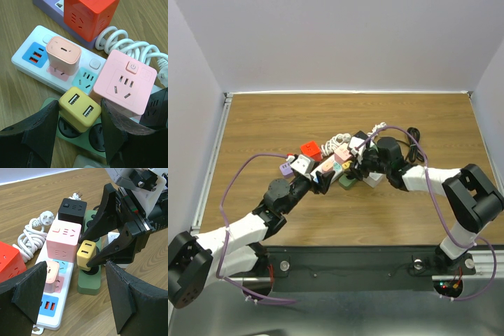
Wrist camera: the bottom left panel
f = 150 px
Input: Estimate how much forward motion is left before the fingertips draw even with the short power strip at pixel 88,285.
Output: 0.041 m in the pointing direction.
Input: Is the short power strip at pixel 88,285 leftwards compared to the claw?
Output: nope
